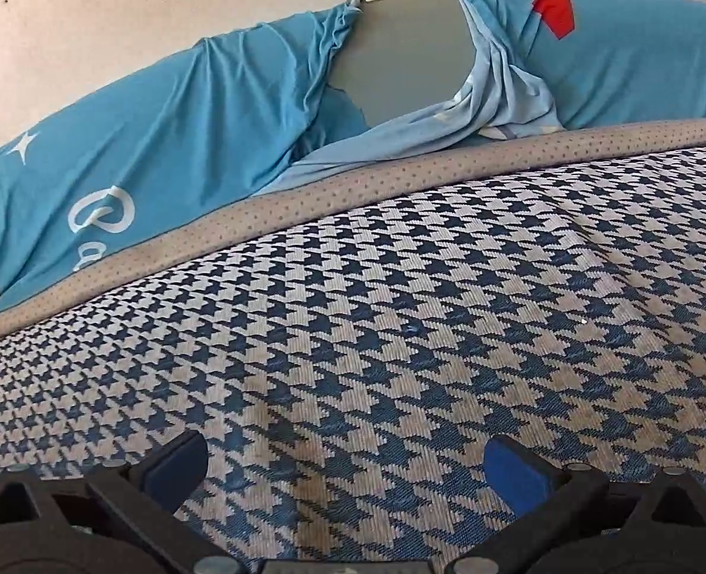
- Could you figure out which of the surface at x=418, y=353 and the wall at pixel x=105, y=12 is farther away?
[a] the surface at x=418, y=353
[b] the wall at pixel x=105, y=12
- b
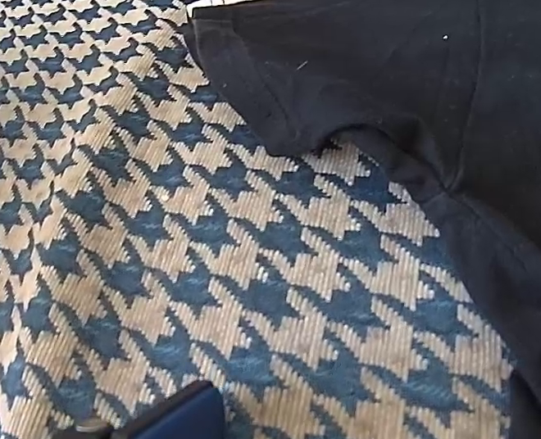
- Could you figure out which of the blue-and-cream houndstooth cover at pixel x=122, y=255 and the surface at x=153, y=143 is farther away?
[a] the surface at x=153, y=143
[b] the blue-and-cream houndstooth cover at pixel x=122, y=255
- a
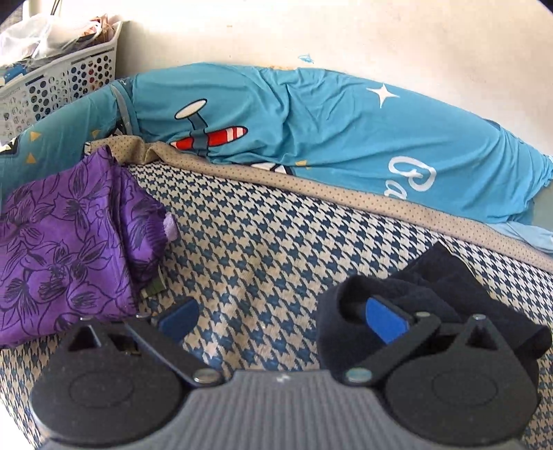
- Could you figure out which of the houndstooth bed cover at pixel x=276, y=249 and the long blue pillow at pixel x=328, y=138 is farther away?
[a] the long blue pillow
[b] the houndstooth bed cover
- a
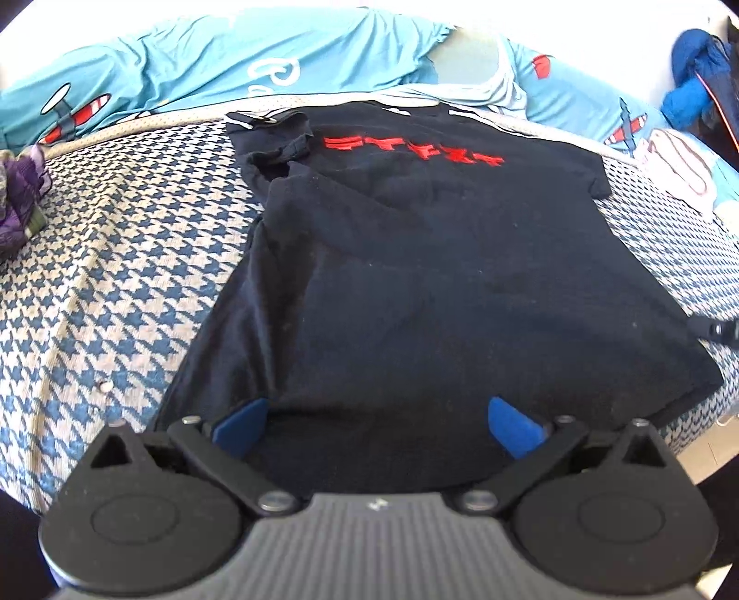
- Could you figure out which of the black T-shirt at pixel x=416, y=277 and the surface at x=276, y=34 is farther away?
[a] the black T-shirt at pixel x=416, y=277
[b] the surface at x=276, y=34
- b
